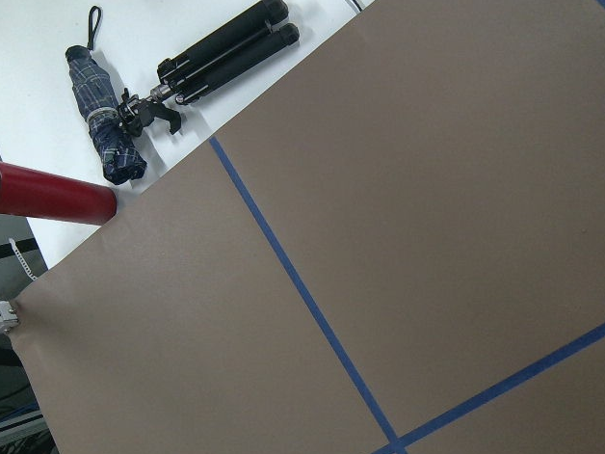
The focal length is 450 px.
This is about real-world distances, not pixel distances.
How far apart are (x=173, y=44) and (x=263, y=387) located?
1.728 ft

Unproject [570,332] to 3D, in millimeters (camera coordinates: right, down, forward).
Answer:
(244, 96, 405)

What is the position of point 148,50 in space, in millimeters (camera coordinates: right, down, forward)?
(-244, -280, 714)

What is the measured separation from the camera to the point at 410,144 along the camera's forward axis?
46.7 centimetres

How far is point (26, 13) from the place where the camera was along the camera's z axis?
81.6cm

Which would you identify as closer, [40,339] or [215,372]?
[215,372]

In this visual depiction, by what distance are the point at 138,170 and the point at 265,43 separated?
26.2 cm

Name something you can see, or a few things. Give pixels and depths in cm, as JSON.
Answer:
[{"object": "umbrella", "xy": [105, 130], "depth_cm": 66.6}, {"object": "black tripod", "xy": [227, 48], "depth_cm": 62.1}, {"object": "red bottle", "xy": [43, 194], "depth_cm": 58.6}]

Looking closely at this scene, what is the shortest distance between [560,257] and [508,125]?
0.443 feet

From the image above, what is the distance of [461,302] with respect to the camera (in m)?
0.438

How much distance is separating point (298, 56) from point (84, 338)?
47.7 cm

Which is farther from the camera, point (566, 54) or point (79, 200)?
point (79, 200)

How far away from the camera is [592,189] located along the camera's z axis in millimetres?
409

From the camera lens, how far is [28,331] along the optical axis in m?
0.618

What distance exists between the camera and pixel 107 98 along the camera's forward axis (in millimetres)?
688

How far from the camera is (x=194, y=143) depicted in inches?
26.41

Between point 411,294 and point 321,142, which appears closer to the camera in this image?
point 411,294

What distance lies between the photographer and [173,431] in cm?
53.2
